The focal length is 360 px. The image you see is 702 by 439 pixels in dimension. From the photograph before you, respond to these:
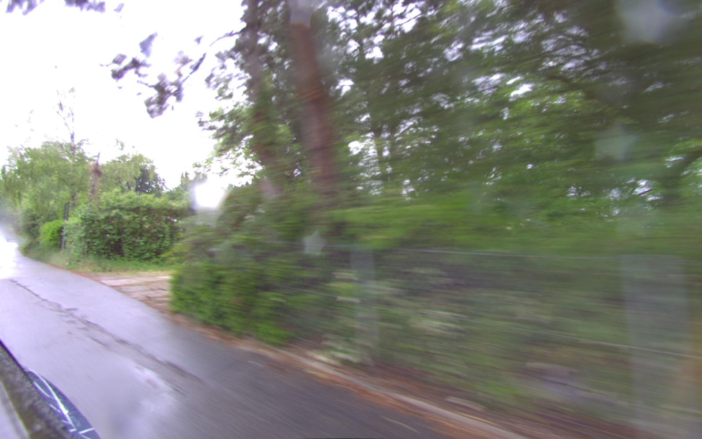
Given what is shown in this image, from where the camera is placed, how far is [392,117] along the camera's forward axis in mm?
2334

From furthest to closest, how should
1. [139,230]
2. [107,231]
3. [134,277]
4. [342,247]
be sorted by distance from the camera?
[139,230], [107,231], [134,277], [342,247]

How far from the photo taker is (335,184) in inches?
157

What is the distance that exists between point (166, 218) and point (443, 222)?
15.1 meters

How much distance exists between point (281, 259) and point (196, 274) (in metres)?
9.63

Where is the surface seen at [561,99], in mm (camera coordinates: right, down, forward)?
(1696, -905, 2866)

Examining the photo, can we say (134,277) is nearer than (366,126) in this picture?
No

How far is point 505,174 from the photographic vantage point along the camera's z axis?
256cm

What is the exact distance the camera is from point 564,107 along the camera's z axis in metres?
2.85

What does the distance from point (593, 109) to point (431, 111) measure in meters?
1.24

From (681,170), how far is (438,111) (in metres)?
1.26

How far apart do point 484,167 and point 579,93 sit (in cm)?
98

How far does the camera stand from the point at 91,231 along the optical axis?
13.1 metres

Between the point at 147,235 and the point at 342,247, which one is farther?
the point at 147,235

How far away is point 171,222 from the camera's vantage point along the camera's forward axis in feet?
50.1

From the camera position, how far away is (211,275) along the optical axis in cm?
1216

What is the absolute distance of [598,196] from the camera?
2.40 m

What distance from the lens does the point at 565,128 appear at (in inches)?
100

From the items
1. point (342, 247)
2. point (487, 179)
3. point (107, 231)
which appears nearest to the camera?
point (487, 179)

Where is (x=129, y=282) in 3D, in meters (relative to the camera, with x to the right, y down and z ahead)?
(-5.92, 1.70, 9.99)

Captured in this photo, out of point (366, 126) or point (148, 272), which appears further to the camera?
point (148, 272)

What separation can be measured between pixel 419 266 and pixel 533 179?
210 cm

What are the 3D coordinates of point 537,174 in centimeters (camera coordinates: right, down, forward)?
(136, -30, 258)
